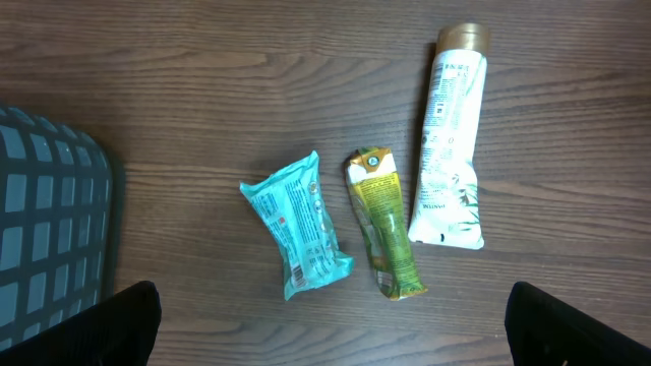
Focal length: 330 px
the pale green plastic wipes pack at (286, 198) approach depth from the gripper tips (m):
0.207
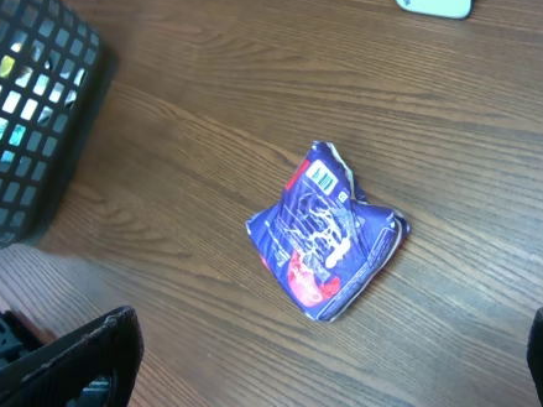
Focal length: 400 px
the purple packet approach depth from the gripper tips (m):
0.239
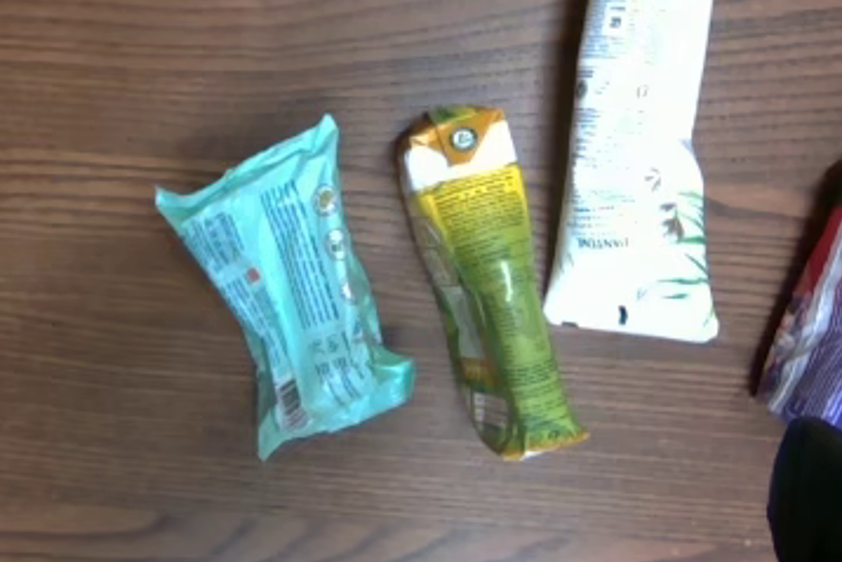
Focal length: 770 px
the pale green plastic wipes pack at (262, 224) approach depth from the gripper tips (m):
0.209
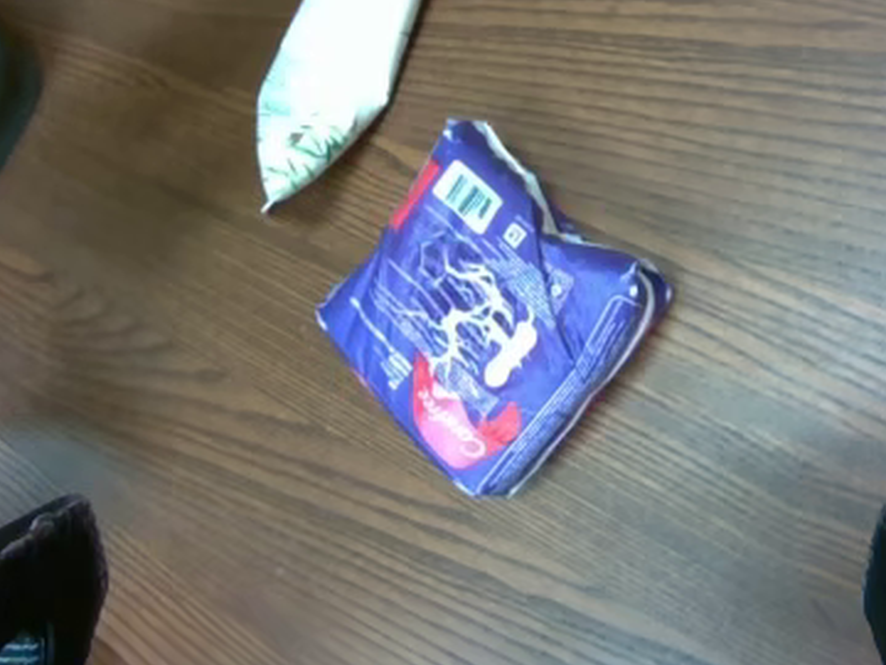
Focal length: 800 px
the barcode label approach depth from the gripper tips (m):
0.265
